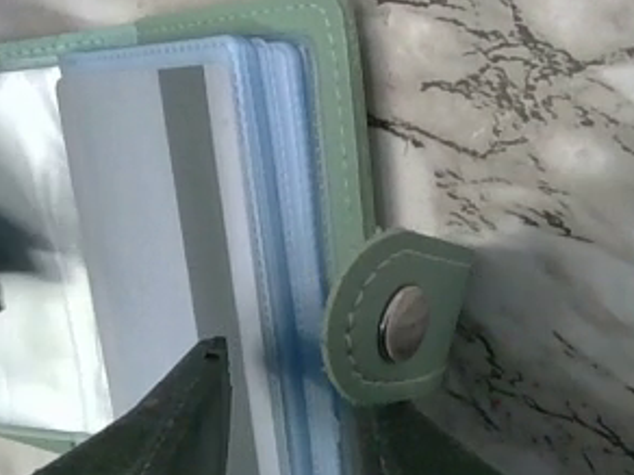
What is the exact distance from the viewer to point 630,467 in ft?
0.401

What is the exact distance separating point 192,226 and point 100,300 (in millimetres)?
38

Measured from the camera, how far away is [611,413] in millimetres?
123

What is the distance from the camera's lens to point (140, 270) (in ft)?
0.568

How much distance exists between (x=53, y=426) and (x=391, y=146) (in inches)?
4.86

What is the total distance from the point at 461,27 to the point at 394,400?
56 millimetres

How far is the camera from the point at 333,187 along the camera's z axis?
14.1cm

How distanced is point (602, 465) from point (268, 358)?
0.199 ft

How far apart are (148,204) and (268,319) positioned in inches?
1.36

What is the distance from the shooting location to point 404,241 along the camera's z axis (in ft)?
0.384

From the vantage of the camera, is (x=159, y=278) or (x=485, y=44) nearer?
(x=485, y=44)

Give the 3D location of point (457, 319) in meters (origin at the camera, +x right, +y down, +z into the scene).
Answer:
(0.021, 0.012, 0.128)

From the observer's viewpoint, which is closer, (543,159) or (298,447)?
(543,159)

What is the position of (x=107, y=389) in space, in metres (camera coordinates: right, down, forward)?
(-0.048, 0.034, 0.193)

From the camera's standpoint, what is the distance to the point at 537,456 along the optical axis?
0.437 ft

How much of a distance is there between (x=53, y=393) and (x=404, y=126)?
11.9 centimetres

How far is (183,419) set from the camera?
4.15 inches

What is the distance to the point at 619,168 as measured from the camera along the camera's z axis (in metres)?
0.114

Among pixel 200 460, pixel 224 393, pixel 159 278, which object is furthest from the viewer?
pixel 159 278

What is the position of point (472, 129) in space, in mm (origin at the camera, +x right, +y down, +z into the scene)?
(23, -16, 129)

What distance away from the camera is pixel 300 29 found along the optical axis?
139 millimetres

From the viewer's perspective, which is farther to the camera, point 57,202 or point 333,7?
point 57,202

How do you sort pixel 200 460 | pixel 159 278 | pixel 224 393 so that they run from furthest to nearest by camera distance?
pixel 159 278, pixel 224 393, pixel 200 460
